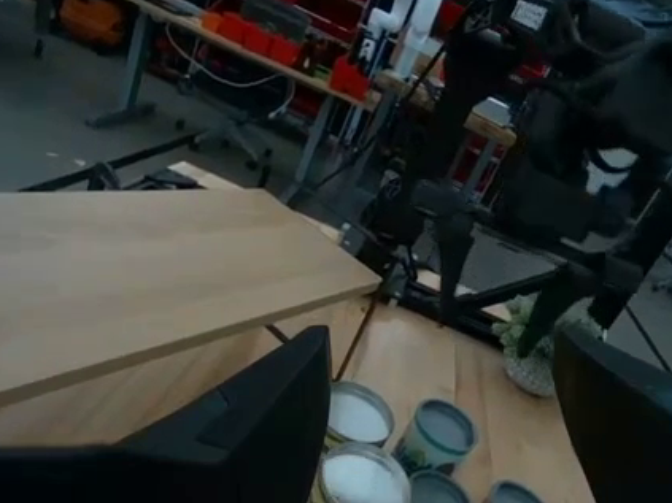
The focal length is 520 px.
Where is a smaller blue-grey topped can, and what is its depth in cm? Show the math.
Location: (436, 445)
Edges: (422, 469), (456, 408)
Apparent span = sqrt((456 - 422)^2 + (469 - 408)^2) = 70 px
Actual span ≈ 6.7 cm
Distance from the camera = focal length * actual span / apparent span = 520 * 6.7 / 70 = 49.8 cm
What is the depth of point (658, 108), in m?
0.319
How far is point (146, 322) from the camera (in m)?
0.332
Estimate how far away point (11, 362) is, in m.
0.265
